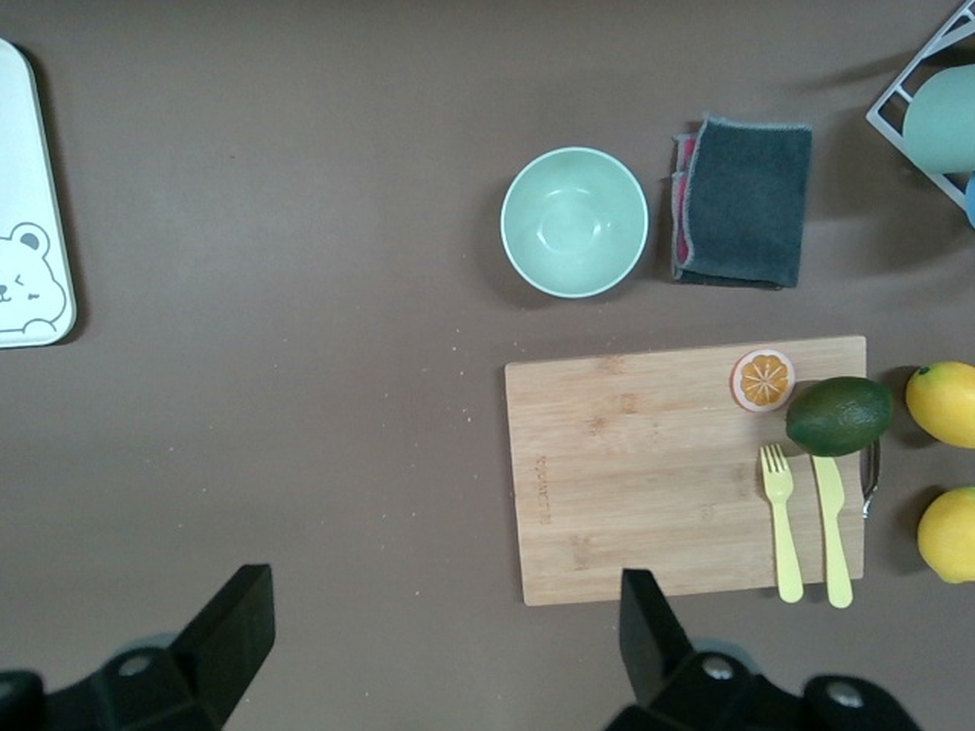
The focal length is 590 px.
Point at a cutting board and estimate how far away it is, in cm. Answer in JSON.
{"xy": [637, 471], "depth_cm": 54.6}
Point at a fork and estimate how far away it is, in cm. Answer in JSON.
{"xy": [777, 475], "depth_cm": 53.5}
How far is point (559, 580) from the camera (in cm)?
56.3
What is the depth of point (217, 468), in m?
0.563
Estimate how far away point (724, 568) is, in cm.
56.1
